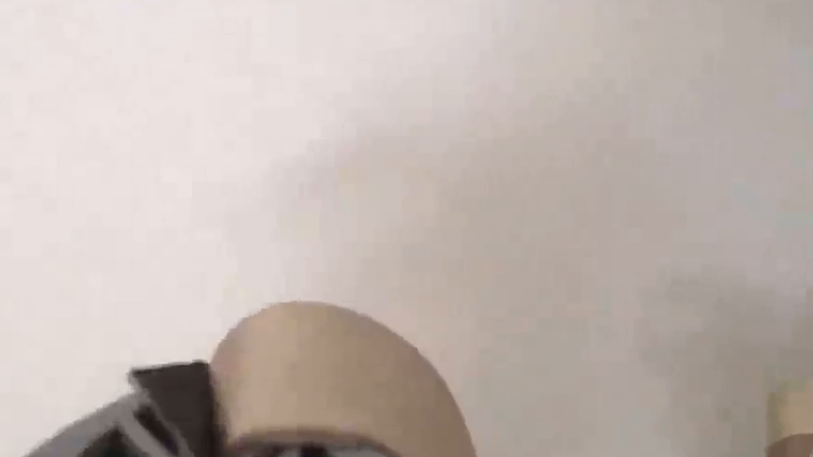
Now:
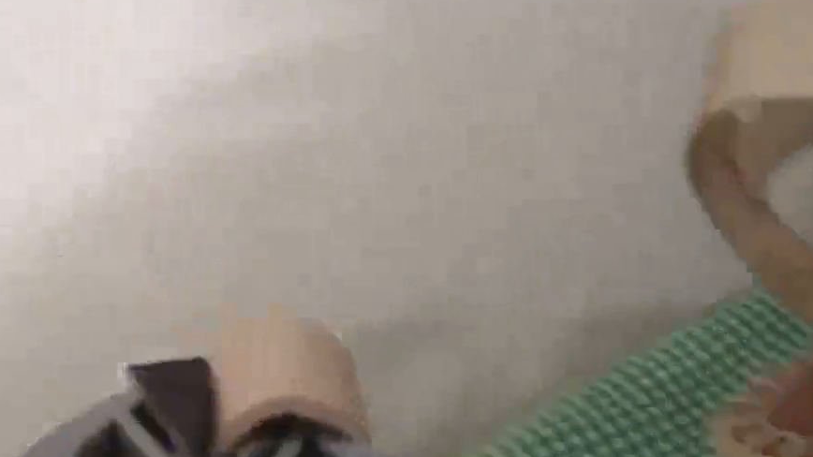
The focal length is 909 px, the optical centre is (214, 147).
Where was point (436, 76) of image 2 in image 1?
[578, 400]
